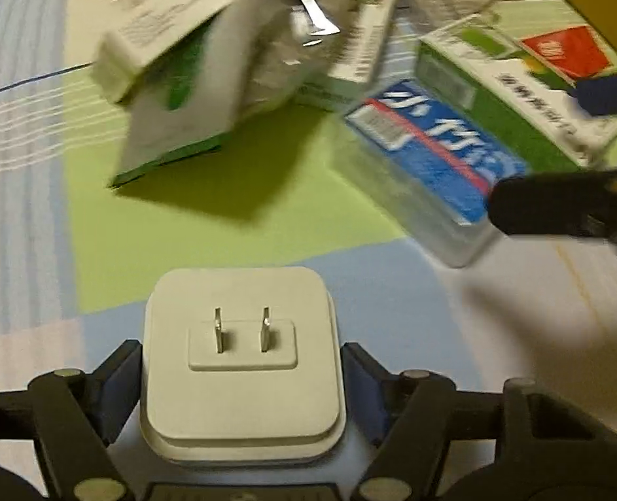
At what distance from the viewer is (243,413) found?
4.96 inches

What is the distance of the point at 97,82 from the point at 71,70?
0.156 ft

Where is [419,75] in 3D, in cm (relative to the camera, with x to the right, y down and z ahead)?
(6.6, -9.9, 26.5)

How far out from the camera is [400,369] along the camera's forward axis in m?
0.184

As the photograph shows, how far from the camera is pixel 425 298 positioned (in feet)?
0.656

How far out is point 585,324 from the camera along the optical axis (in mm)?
198

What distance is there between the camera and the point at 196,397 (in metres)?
0.127

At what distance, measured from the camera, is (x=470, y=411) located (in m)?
0.093

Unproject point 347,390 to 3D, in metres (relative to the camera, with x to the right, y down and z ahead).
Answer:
(0.012, 0.040, 0.136)

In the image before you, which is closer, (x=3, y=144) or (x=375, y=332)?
(x=375, y=332)

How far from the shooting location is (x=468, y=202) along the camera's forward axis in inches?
7.40

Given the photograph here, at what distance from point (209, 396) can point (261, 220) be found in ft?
0.333

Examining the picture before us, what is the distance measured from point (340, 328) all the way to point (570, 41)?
24.2 cm

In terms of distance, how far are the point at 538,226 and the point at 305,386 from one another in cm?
7.8

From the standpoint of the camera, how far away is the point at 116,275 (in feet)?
0.642

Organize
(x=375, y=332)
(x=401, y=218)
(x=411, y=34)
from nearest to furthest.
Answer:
1. (x=375, y=332)
2. (x=401, y=218)
3. (x=411, y=34)

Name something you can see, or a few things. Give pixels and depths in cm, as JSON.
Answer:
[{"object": "counter", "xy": [4, 181], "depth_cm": 21.7}, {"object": "white plug adapter", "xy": [243, 358], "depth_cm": 13.2}]
